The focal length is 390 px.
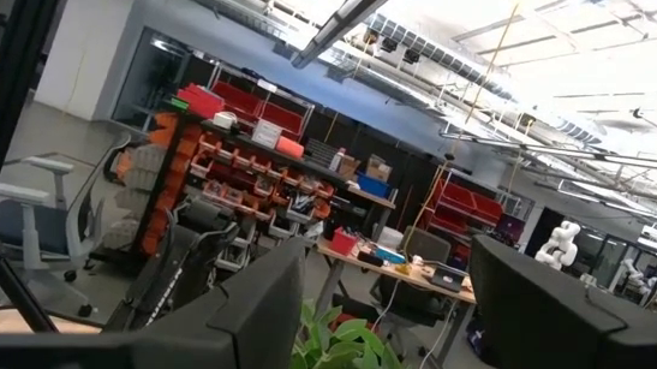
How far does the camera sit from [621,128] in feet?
14.047

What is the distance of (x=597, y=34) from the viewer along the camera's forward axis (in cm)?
307.7

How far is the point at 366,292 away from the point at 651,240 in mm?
3904

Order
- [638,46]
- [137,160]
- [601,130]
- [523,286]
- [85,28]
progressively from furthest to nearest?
[85,28] → [601,130] → [638,46] → [137,160] → [523,286]

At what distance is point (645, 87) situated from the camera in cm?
343.2

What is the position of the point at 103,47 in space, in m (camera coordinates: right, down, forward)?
(-2.765, -1.689, 4.917)

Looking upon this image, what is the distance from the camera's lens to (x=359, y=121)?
5.122m

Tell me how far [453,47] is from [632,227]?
3.481 m

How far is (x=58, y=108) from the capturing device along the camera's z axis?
16.029ft

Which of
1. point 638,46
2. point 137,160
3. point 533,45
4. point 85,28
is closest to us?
point 137,160

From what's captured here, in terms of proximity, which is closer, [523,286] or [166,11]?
[523,286]

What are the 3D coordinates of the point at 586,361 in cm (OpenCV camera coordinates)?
(4.1, 2.8, 5.9)

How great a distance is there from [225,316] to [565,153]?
5626 millimetres

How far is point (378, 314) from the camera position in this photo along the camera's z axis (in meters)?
2.925

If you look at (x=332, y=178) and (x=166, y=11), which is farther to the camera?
(x=166, y=11)

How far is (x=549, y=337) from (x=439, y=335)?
12.597 ft

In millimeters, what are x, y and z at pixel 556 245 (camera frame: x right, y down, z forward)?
(2005, 539, 3296)

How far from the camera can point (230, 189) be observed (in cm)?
233.3

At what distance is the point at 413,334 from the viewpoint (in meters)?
3.458

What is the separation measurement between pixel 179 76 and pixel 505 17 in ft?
12.426

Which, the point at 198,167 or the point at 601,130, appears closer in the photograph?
the point at 198,167

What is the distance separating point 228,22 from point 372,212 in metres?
3.070

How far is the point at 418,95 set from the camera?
493.3 centimetres
